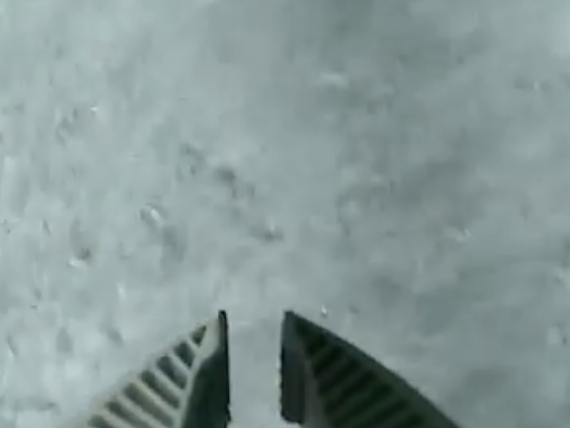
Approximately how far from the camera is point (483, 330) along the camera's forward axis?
0.265 m

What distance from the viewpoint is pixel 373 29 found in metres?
0.247

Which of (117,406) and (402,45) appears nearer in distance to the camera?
(117,406)

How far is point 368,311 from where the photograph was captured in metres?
0.264

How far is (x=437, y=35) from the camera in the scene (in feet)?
0.810

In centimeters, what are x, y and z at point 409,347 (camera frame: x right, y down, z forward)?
(4.6, 4.9, 26.6)

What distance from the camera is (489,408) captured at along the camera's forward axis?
10.62 inches

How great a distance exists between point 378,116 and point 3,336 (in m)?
0.160

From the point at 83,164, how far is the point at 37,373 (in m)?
0.081

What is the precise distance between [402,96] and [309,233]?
0.058 metres

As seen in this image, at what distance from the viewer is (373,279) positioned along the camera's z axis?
262 millimetres

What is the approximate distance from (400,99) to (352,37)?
27 mm

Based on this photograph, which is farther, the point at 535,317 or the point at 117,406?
the point at 535,317

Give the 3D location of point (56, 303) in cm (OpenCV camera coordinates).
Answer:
(-8.4, 3.3, 26.8)

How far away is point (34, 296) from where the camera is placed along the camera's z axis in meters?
0.268

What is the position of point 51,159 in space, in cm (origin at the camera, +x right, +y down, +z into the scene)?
(-8.3, -1.9, 25.9)

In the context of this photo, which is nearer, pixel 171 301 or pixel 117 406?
pixel 117 406

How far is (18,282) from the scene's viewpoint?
267 mm

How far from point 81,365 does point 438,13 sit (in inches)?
7.09

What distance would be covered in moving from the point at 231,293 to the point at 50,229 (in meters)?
0.070

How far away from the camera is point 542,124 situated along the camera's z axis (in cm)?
25.1
